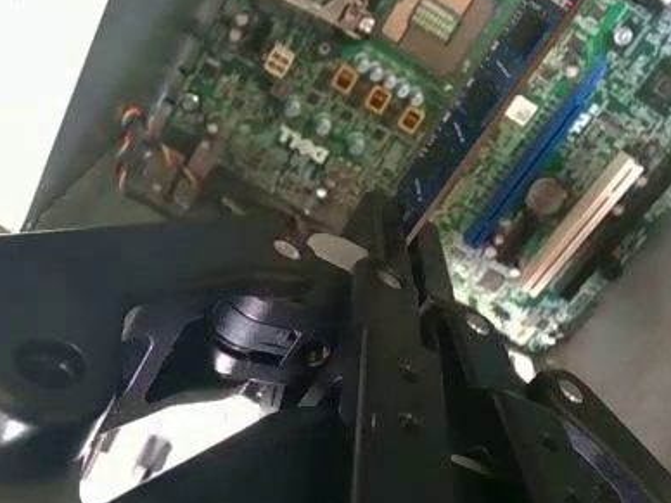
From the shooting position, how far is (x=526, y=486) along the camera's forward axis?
7.8 centimetres

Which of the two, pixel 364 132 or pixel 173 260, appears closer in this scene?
pixel 173 260

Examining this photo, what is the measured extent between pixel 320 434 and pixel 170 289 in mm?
29

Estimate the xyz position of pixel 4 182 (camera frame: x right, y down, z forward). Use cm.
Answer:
(-9.6, -2.0, 20.2)

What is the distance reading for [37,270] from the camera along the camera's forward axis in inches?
3.30

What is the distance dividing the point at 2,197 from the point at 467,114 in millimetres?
140

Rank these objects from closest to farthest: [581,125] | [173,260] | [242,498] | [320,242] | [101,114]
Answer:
[242,498]
[173,260]
[320,242]
[101,114]
[581,125]

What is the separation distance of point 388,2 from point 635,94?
0.12m

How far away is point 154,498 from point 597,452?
0.224 feet

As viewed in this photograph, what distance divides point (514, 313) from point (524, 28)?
0.26 metres

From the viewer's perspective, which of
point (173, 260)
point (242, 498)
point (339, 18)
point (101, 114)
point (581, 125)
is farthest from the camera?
point (581, 125)

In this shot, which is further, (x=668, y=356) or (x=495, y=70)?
(x=668, y=356)

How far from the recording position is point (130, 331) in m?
0.09

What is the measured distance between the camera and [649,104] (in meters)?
0.32

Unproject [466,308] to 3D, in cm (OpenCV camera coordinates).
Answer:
(2.5, 1.1, 12.7)

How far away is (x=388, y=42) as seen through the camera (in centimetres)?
31.4

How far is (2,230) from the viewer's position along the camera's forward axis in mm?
210

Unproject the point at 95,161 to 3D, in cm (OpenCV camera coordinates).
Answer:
(-9.0, -3.4, 26.3)

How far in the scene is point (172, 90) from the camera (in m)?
0.34

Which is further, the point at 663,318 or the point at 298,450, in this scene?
the point at 663,318

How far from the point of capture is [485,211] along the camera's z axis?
345mm

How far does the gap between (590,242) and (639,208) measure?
0.096ft

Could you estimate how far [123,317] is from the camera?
0.09 metres
